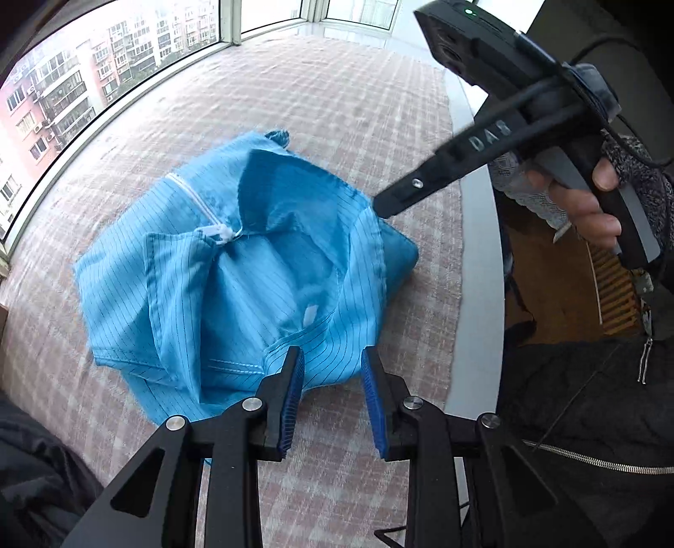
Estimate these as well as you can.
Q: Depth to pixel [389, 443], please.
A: About 6.7 centimetres.
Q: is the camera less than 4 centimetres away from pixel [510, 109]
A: No
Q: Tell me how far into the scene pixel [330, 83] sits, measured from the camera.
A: Somewhere near 42.0 centimetres.
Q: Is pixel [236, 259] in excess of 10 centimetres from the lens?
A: Yes
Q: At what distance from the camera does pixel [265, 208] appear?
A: Its depth is about 20.5 centimetres.
